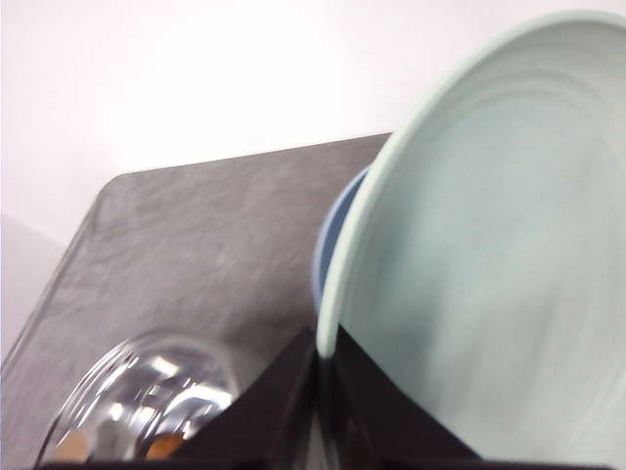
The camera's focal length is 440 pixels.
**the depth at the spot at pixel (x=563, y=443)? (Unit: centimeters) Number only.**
18.0

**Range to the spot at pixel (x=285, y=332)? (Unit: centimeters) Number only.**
53.0

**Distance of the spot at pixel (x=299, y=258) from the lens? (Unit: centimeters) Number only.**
57.8

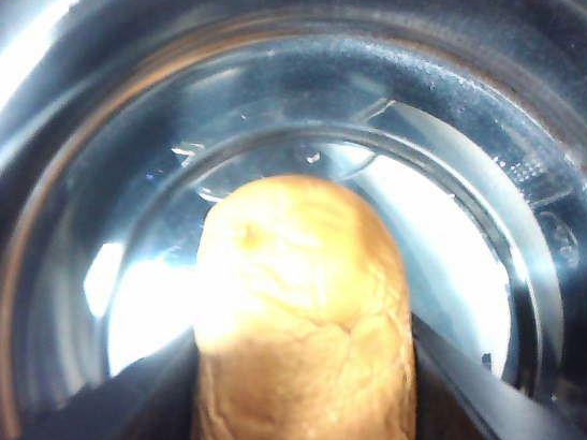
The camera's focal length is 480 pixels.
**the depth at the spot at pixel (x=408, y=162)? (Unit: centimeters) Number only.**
14.9

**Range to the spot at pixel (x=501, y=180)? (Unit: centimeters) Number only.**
14.0

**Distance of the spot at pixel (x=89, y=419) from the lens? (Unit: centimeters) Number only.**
7.7

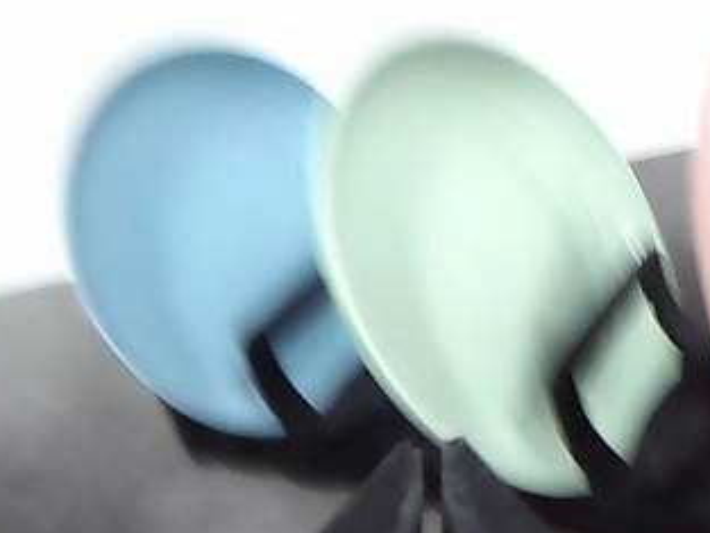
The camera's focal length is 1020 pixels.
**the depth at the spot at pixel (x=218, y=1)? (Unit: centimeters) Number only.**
74.6

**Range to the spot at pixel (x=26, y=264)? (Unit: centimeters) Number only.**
87.0

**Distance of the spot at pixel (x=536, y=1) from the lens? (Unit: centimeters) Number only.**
69.6

